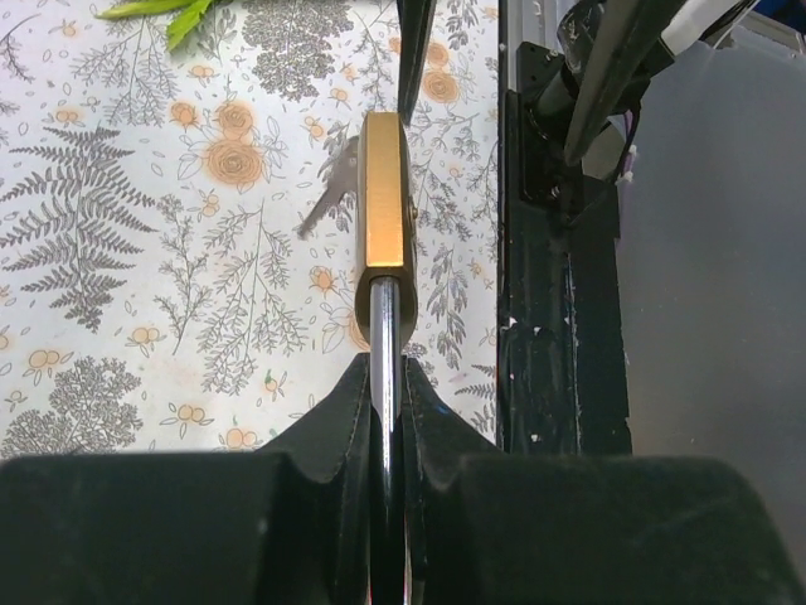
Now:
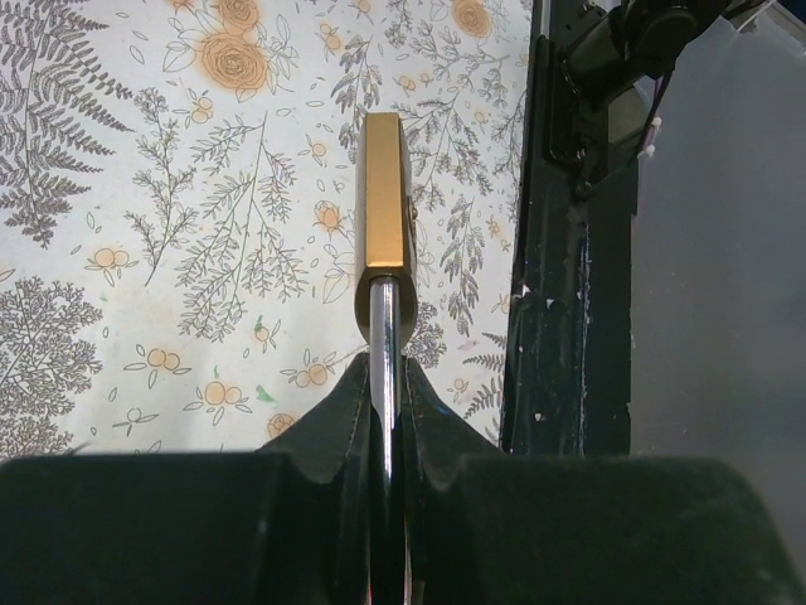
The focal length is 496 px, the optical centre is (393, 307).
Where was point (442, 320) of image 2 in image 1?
[432, 357]
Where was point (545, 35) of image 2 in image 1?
[513, 89]
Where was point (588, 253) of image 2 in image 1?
[572, 281]
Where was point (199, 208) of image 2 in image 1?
[213, 286]
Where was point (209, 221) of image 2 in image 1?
[222, 295]
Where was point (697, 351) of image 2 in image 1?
[698, 360]
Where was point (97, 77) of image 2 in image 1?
[127, 193]
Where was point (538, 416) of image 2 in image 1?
[534, 437]
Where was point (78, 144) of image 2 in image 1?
[116, 247]
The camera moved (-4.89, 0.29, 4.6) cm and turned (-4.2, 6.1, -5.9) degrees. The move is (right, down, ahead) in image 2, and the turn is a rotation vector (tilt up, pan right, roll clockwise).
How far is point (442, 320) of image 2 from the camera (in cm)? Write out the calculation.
In image 1: (432, 357)
Lens distortion: small
With the camera's turn undone = (432, 357) rotated by (4.2, -6.1, 5.9) degrees = (376, 321)
Disparity in x = 376 - 442 = -66 px
Pixels from centre = 376 - 393 = -17 px
Depth = (focal length * move right - pixels from centre * move ahead) / disparity = (496 * (-4.89) - (-17) * 4.6) / (-66) = (-2425.44 - (-78.2)) / (-66) = -2347.24 / (-66) = 35.6 cm
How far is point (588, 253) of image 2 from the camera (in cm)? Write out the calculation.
In image 1: (572, 281)
Lens distortion: small
With the camera's turn undone = (572, 281) rotated by (4.2, -6.1, 5.9) degrees = (519, 261)
Disparity in x = 519 - 588 = -69 px
Pixels from centre = 519 - 393 = 126 px
Depth = (focal length * move right - pixels from centre * move ahead) / disparity = (496 * (-4.89) - 126 * 4.6) / (-69) = (-2425.44 - 579.6) / (-69) = -3005.04 / (-69) = 43.6 cm
